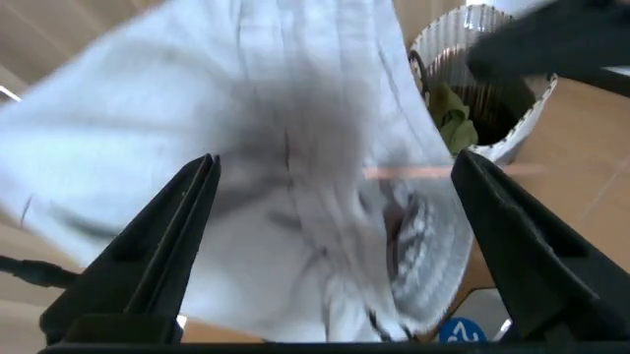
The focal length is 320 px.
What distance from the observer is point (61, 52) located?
573 millimetres

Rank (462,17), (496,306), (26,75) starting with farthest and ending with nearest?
1. (462,17)
2. (496,306)
3. (26,75)

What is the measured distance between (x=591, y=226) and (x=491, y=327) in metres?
0.521

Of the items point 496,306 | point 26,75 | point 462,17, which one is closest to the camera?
point 26,75

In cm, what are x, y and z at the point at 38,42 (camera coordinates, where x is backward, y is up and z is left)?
(-54.6, 23.2, 47.2)

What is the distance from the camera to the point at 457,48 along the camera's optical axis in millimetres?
1099

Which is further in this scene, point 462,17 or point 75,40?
point 462,17

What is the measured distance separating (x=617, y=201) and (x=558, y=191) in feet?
0.480

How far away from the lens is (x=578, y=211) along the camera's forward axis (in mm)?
981

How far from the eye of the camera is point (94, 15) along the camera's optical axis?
1.874 feet

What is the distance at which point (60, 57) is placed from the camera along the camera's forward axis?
576mm

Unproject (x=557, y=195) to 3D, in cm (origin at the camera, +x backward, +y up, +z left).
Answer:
(-102.4, -5.9, -79.1)

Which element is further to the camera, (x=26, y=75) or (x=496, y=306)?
(x=496, y=306)

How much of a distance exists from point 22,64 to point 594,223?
1.445m

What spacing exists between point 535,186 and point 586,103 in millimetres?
407

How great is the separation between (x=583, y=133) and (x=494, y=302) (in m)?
0.773

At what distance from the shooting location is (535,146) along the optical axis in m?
1.129

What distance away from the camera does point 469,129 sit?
29.61 inches

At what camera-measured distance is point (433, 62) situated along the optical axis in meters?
1.082

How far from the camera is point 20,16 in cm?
51.5

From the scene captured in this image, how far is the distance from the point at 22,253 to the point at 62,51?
1.518 feet

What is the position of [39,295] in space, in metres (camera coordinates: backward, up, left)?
(-0.789, -0.297, 0.681)
